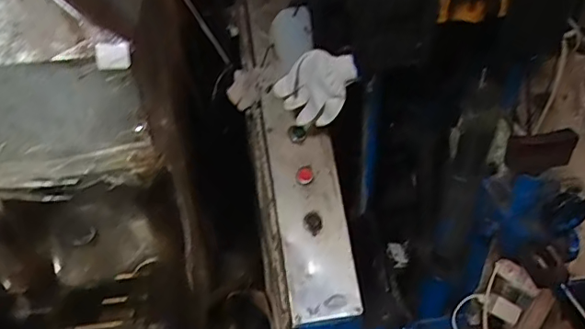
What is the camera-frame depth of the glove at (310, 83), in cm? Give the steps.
Edge pixels: (353, 57), (295, 120)
True span across the view ≈ 14.3 cm
Apparent span = √((353 - 295)² + (120 - 57)²) = 86 px
Focal length ≈ 520 px
Depth = focal length · true span / apparent span = 520 · 14.3 / 86 = 86.5 cm
